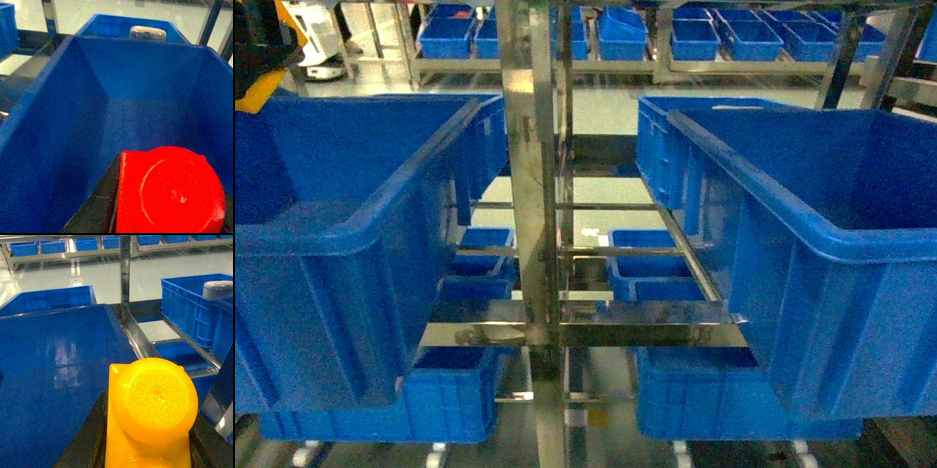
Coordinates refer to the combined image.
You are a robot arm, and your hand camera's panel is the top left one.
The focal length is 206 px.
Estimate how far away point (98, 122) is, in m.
0.501
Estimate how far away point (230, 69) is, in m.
0.415
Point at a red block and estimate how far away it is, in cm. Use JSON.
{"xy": [170, 192], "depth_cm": 6.3}
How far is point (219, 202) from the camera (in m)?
0.064
